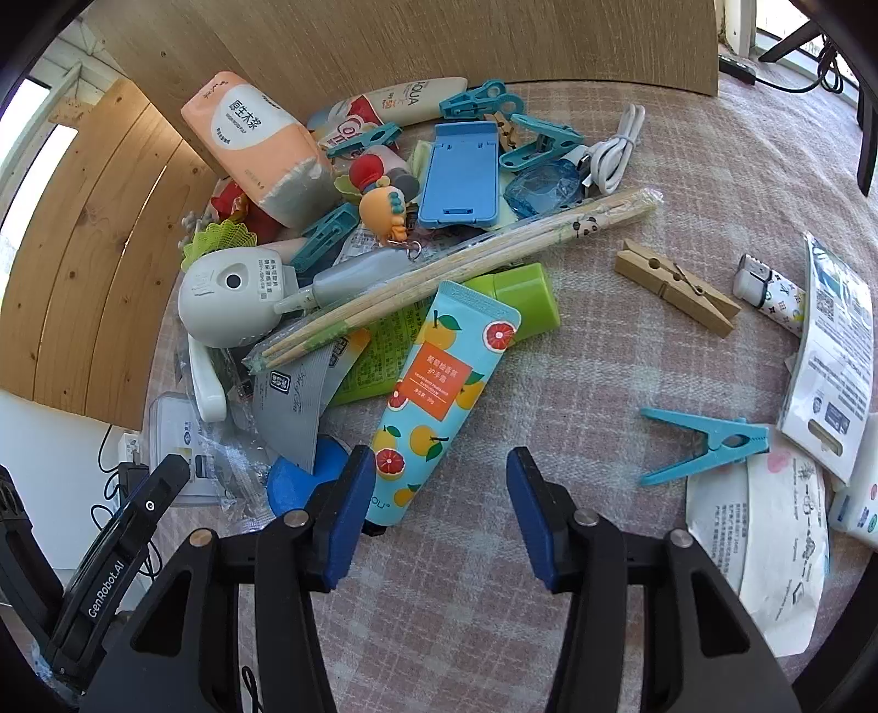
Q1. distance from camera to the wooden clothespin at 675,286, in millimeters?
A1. 108 millimeters.

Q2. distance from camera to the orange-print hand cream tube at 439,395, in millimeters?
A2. 124 millimeters.

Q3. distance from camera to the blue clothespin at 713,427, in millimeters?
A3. 89 millimeters.

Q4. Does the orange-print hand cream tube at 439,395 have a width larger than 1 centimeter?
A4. Yep.

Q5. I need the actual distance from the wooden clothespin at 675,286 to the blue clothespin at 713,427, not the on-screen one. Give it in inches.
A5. 2.2 inches.

